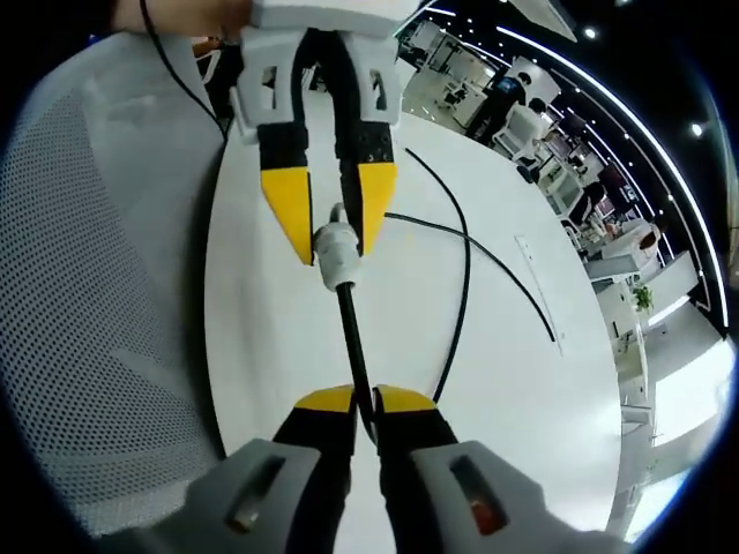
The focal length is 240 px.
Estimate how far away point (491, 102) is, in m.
2.431
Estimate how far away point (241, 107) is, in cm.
7.6
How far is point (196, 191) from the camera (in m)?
0.227
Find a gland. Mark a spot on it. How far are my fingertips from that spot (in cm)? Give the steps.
Where the fingertips would meet: pixel (377, 390), depth ≈ 12.5 cm
Gland: pixel (338, 255), depth ≈ 10.4 cm
Forward = object depth - fingertip depth = 10.4 - 12.5 = -2.1 cm
Right of the fingertips ≈ -1.7 cm
Down from the fingertips ≈ -7.2 cm
Total distance = sqrt(forward^2 + right^2 + down^2) = sqrt((-2.1)^2 + (-1.7)^2 + (-7.2)^2) = 7.7 cm
